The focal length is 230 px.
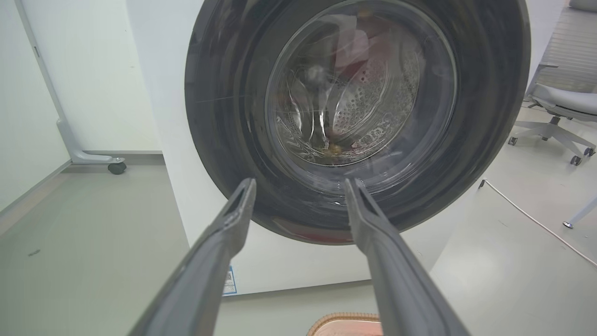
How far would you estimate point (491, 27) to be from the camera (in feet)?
0.877

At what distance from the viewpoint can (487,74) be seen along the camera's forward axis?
0.305 metres

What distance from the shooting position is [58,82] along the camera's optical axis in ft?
2.641

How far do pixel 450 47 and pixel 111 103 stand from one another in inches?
44.00

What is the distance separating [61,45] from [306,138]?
99.3 cm

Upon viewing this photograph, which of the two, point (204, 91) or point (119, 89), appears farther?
point (119, 89)

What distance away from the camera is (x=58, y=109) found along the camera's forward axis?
2.792 ft

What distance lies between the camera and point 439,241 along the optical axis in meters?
0.535

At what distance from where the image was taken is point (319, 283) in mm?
549

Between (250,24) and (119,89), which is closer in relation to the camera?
(250,24)

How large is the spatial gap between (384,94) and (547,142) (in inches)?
81.50

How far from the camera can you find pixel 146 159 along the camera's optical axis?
102.6 centimetres

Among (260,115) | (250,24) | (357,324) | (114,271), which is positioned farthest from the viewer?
(114,271)

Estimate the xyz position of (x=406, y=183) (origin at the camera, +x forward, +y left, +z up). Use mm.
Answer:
(394, -184, -33)

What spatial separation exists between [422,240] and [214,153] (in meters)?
0.484

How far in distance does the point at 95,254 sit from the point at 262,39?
2.412 ft

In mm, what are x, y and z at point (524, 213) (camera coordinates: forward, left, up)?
(888, -906, -194)

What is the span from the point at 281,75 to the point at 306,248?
333 millimetres

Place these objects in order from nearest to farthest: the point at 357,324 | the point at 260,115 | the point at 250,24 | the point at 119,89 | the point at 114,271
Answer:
the point at 250,24
the point at 260,115
the point at 357,324
the point at 114,271
the point at 119,89

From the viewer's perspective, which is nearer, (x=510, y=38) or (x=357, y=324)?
(x=510, y=38)

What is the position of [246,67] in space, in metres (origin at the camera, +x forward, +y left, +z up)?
(0.263, 0.061, 0.112)

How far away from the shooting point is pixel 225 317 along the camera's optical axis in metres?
0.494

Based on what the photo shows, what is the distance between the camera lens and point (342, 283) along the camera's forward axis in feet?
1.930
